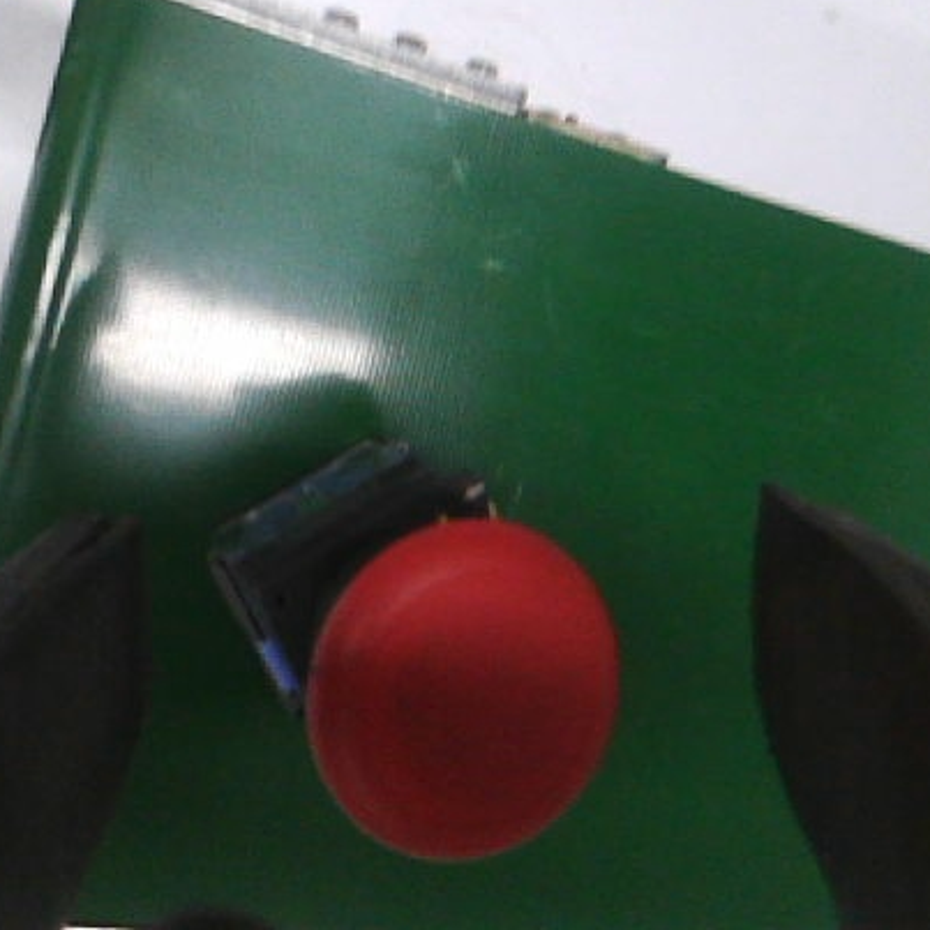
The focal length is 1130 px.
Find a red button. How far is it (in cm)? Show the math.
Location: (460, 709)
Edges: (462, 522), (462, 857)
Size in pixels = 857 - 522 = 335 px
True size ≈ 3.7 cm
Depth = focal length · true size / size in pixels = 1130 · 3.7 / 335 = 12.5 cm
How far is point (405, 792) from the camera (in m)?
0.126
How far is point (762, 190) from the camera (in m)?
0.305
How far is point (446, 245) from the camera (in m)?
0.206
